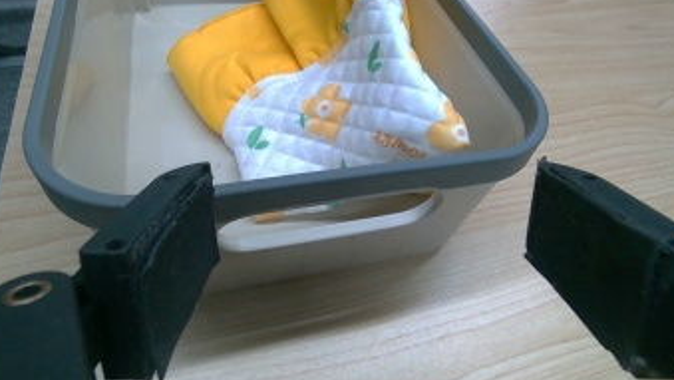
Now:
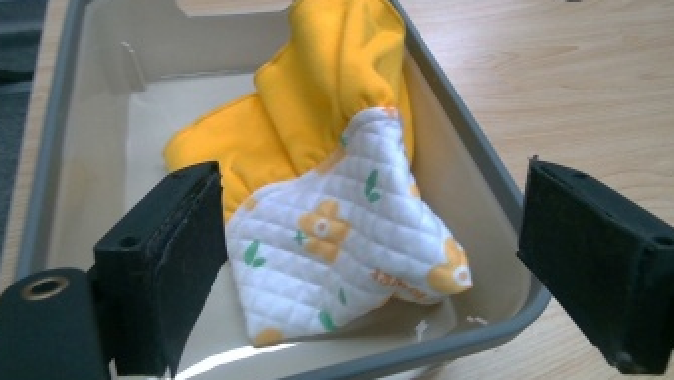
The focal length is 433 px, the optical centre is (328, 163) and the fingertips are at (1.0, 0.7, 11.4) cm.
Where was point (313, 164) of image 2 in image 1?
[316, 57]
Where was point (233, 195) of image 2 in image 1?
[238, 86]
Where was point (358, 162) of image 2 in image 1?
[361, 41]
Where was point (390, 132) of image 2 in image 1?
[392, 7]
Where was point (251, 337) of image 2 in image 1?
[253, 213]
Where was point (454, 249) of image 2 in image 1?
[452, 111]
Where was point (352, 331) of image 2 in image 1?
[352, 213]
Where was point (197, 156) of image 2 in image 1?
[202, 57]
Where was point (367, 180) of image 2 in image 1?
[369, 54]
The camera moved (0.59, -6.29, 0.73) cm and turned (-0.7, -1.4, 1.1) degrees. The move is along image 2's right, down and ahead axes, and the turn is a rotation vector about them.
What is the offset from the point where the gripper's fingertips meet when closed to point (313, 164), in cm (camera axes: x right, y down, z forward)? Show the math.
Same point in image 1: (316, 57)
Lens distortion: small
Corrected for the turn = (316, 57) rotated by (0.7, 1.4, -1.1) degrees = (324, 52)
Parallax in y = 52 - 164 = -112 px
Pixels from centre = 52 - 163 = -111 px
Depth = (focal length × move down - pixels from centre × move ahead) / parallax = (433 × (-6.29) - (-111) × 0.73) / (-112) = (-2723.57 - (-81.03)) / (-112) = -2642.54 / (-112) = 23.6 cm
Right of the camera = (x - centre x) × depth / focal length = (313 - 328) × 23.6 / 433 = -0.8 cm
Down from the camera = (y - centre y) × depth / focal length = (164 - 163) × 23.6 / 433 = 0.1 cm
Offset = (right, down, depth) - fingertips = (-0.8, 0.1, 23.6) - (1.0, 0.7, 11.4) = (-1.8, -0.6, 12.2) cm
Would the fingertips close on that exact spot? no
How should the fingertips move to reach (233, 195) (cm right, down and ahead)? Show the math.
Same point in image 1: (238, 86)
Lens distortion: small
Corrected for the turn = (238, 86) rotated by (0.7, 1.4, -1.1) degrees = (247, 83)
Parallax in y = 83 - 195 = -112 px
Pixels from centre = 83 - 163 = -80 px
Depth = (focal length × move down - pixels from centre × move ahead) / parallax = (433 × (-6.29) - (-80) × 0.73) / (-112) = (-2723.57 - (-58.4)) / (-112) = -2665.17 / (-112) = 23.8 cm
Right of the camera = (x - centre x) × depth / focal length = (233 - 328) × 23.8 / 433 = -5.2 cm
Down from the camera = (y - centre y) × depth / focal length = (195 - 163) × 23.8 / 433 = 1.8 cm
Offset = (right, down, depth) - fingertips = (-5.2, 1.8, 23.8) - (1.0, 0.7, 11.4) = (-6.2, 1.1, 12.4) cm
Would the fingertips close on that exact spot? no
